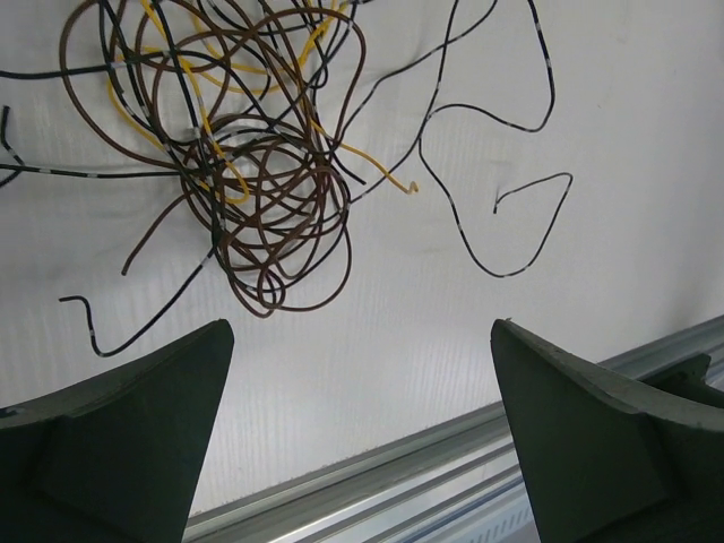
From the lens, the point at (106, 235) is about 0.171 m away.
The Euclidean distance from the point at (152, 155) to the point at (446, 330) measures 0.199 m.
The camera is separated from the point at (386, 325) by 0.259 m.
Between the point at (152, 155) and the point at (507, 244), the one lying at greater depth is the point at (507, 244).
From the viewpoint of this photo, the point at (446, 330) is 0.287 m away.
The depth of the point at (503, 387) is 0.134 m.
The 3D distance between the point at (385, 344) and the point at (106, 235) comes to 0.158 m.
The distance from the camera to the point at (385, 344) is 0.264 m.
